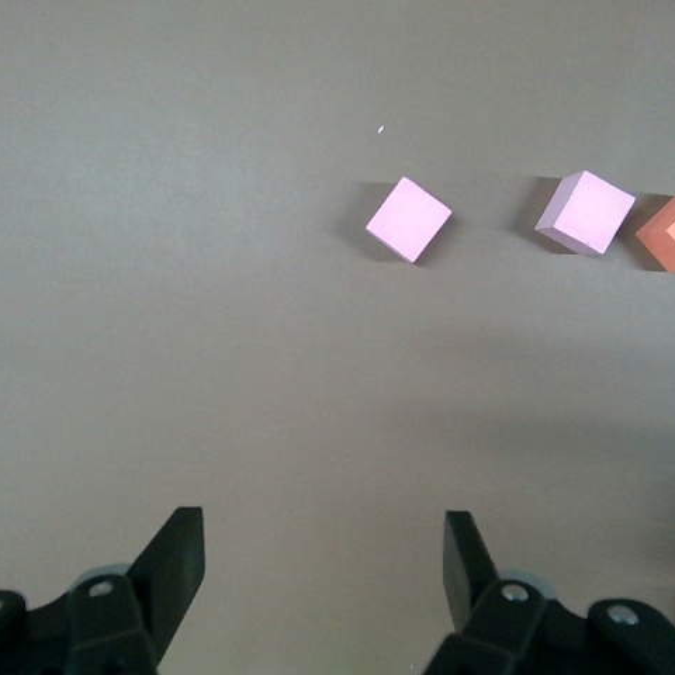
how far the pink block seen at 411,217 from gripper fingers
Looks like 42.4 centimeters.
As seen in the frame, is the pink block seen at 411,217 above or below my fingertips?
In the frame, the pink block seen at 411,217 is above the fingertips.
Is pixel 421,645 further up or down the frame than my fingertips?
In the frame, pixel 421,645 appears further down.
